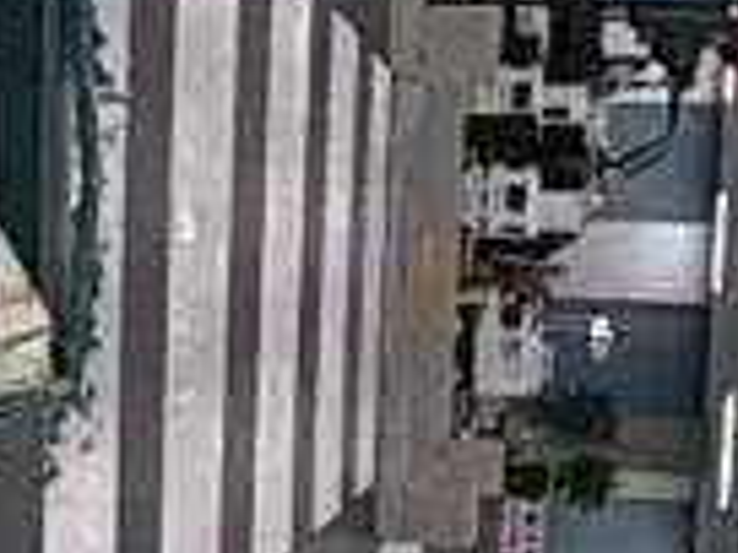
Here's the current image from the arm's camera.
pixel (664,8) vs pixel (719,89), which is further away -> Pixel (719,89) is deeper.
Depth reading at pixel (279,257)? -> The camera is 4.36m from pixel (279,257).
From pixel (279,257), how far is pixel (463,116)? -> About 4.52m.
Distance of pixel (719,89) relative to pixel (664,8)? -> Roughly 9.06m in a straight line.
